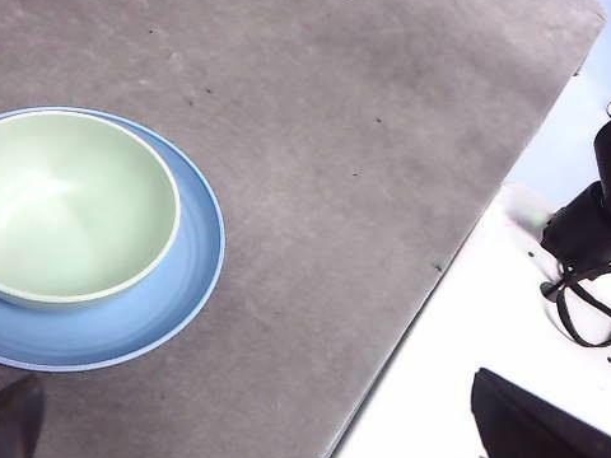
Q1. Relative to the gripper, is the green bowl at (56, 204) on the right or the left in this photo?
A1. left

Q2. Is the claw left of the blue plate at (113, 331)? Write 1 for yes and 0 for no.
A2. 0

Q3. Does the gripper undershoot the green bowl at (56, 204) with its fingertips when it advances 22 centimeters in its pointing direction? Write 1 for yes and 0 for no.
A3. 1

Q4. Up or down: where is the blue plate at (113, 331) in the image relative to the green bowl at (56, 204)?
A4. down

